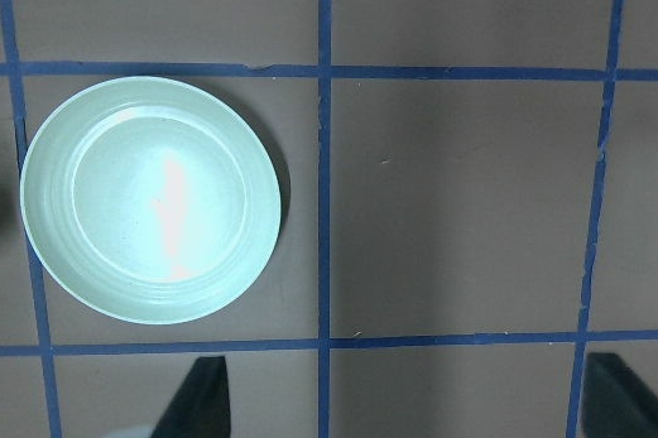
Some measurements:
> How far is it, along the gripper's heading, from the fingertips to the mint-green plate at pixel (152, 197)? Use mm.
319
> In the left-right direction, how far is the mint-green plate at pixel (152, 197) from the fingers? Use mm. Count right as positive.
-189
